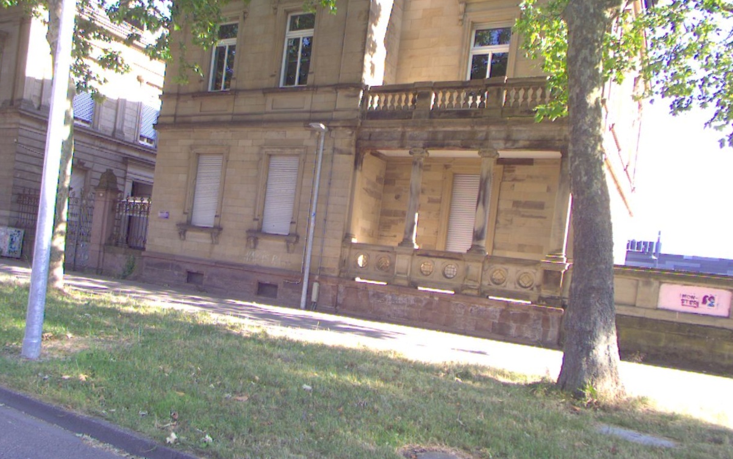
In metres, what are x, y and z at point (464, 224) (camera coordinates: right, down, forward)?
(2.51, -0.09, 16.02)

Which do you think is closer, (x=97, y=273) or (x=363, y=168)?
(x=363, y=168)

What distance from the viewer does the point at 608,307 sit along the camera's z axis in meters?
7.32

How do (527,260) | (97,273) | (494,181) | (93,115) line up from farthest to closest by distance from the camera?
(93,115), (97,273), (494,181), (527,260)

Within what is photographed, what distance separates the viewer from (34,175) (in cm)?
2211

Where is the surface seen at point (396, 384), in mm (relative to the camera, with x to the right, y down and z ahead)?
(337, 1716, 6897)

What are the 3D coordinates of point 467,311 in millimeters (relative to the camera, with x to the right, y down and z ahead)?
(2212, 1767, 13555)

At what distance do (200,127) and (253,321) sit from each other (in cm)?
802

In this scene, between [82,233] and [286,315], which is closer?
[286,315]

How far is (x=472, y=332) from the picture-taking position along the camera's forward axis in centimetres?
1343

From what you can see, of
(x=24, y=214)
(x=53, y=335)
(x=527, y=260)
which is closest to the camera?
(x=53, y=335)

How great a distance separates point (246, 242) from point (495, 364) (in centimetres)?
880

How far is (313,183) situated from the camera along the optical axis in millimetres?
15623

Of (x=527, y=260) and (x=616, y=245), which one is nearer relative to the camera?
(x=616, y=245)

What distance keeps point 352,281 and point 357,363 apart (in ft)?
22.9

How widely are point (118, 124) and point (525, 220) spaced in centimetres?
1853

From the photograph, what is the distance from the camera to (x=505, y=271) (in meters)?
13.4

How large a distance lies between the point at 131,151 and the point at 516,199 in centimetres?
1817

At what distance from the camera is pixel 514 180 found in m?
15.4

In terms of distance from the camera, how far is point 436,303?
13898 mm

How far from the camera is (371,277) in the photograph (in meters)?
14.8

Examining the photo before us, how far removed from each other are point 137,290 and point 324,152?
236 inches

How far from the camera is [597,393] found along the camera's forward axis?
23.2ft
